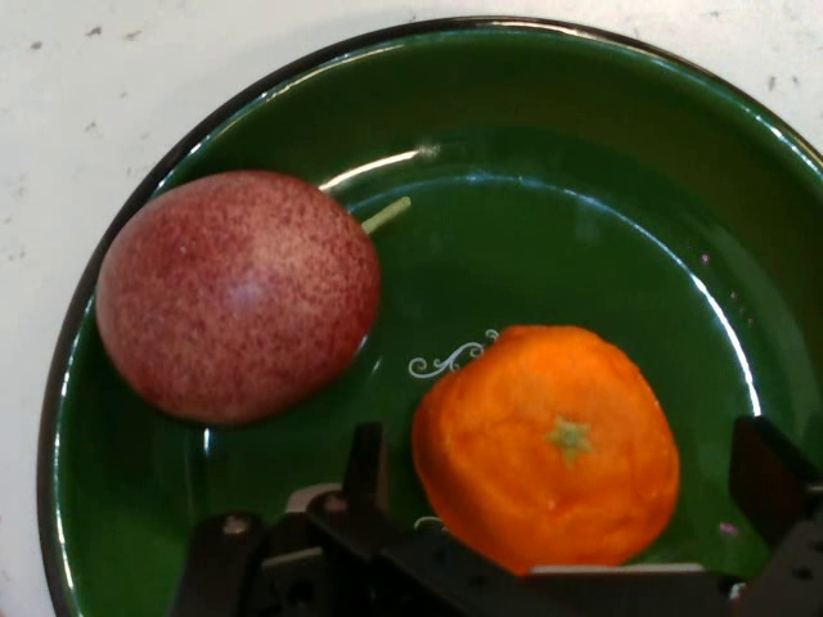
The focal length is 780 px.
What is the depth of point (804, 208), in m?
0.217
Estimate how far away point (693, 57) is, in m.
0.248
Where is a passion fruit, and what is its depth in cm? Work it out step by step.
Location: (238, 295)
Endpoints: (112, 362), (361, 225)
Apparent size = √((361 - 112)² + (362 - 225)²) = 284 px
Real size ≈ 6.6 cm
Distance = focal length · real size / apparent size = 780 · 6.6 / 284 = 18.1 cm
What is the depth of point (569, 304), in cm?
23.2
